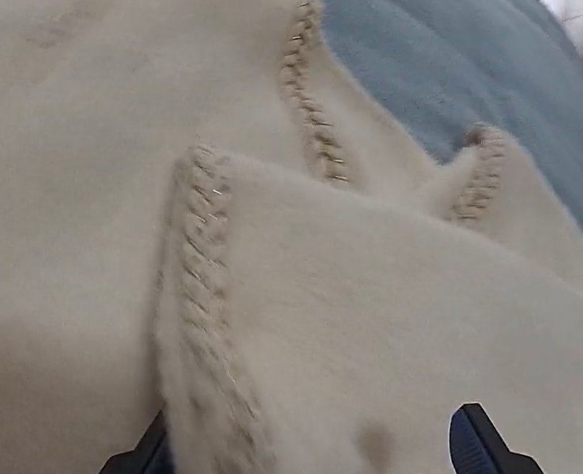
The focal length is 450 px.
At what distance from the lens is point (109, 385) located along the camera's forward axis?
0.341ft

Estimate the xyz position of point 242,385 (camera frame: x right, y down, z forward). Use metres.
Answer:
(-0.013, 0.038, 0.113)

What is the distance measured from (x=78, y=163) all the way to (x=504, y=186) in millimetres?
231

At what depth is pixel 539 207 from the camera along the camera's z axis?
11.09 inches

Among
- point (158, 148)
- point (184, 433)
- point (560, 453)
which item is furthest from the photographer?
point (560, 453)

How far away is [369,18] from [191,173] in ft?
0.802

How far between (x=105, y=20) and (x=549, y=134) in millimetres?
422

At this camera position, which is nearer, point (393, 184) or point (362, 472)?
point (362, 472)

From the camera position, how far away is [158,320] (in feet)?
0.386

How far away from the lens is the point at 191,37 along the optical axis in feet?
0.561

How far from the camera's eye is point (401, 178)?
221 millimetres

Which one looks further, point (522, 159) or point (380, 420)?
point (522, 159)

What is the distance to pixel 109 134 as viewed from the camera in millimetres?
135

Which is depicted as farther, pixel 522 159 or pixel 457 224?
pixel 522 159

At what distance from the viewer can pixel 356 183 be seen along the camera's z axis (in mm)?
197

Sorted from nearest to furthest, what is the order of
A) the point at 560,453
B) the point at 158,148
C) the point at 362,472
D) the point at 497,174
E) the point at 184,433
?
the point at 184,433
the point at 362,472
the point at 158,148
the point at 560,453
the point at 497,174

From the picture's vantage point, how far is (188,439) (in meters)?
0.097

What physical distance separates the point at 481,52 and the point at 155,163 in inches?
15.79

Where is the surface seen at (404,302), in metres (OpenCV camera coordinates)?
(0.041, 0.023, 0.160)

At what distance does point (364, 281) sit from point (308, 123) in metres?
0.082

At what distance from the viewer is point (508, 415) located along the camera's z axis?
0.536ft

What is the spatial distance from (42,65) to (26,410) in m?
0.108

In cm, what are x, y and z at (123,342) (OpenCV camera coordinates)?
(-4.4, 2.7, 11.1)
